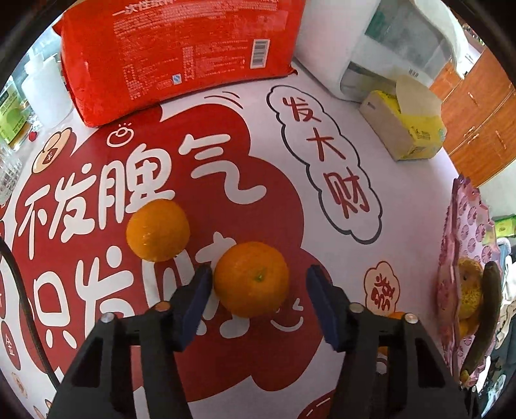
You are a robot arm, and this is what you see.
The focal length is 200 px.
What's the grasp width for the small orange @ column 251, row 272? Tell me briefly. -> 4.2cm wide.
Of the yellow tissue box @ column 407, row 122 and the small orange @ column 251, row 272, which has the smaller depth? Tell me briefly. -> The small orange, by the look of it.
